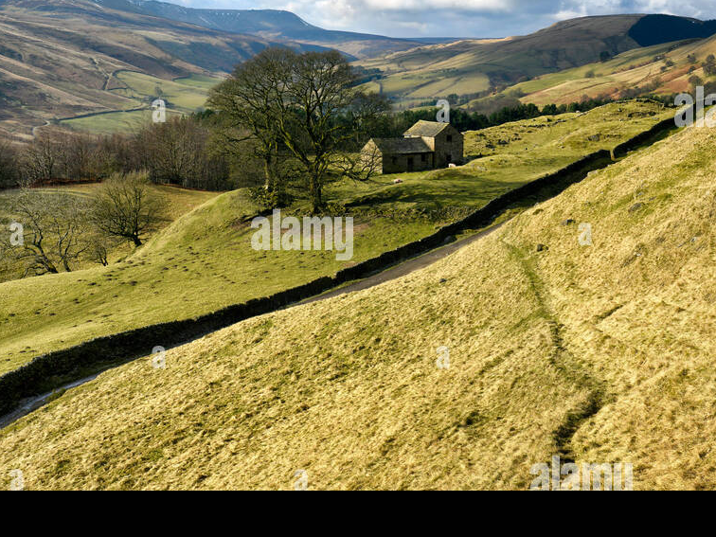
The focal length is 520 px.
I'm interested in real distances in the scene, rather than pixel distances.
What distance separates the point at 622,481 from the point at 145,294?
41.3 metres

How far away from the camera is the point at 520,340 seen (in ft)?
76.2

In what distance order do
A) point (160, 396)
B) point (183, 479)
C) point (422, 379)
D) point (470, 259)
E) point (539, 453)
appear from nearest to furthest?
point (539, 453), point (183, 479), point (422, 379), point (160, 396), point (470, 259)

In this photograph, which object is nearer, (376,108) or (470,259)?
(470,259)

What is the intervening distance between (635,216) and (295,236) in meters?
35.7

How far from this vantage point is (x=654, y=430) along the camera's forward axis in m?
15.6

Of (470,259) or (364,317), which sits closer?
(364,317)

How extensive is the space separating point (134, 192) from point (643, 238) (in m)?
63.6

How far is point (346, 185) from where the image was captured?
7405 cm

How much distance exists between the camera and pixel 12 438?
24541mm

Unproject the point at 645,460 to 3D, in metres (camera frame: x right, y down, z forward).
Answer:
(7.52, 5.10, 14.53)

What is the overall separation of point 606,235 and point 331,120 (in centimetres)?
4159

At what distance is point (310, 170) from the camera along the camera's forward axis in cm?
6331

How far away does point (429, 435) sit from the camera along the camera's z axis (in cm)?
1776

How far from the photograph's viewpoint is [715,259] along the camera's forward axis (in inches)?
893

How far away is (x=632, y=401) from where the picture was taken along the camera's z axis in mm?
17242

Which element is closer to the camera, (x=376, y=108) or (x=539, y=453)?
(x=539, y=453)

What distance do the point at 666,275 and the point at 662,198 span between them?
7.25 m

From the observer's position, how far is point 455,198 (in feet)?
200

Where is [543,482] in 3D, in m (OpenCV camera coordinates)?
(4.89, 5.76, 14.42)

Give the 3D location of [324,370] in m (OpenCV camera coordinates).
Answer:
(-1.77, 5.11, 25.71)

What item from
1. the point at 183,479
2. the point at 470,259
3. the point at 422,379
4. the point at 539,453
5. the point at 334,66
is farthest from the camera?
the point at 334,66

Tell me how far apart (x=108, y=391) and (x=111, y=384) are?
2.65 ft
